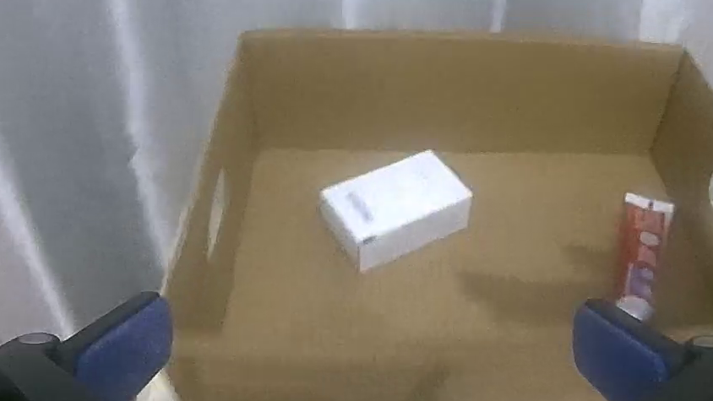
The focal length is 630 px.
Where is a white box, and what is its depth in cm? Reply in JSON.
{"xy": [378, 202], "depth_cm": 42.1}
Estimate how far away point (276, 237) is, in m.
0.433
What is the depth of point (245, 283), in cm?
40.2
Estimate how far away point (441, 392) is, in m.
0.289
